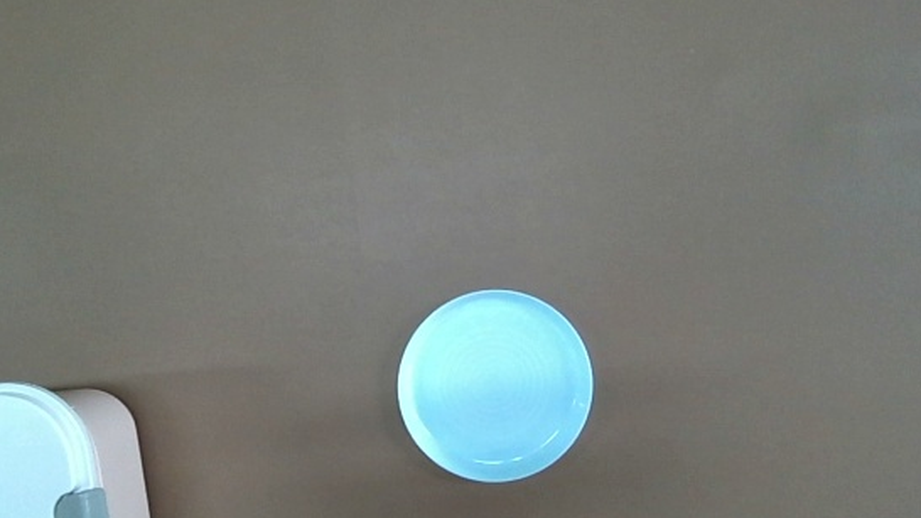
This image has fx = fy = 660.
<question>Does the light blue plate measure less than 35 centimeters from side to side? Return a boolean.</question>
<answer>True</answer>
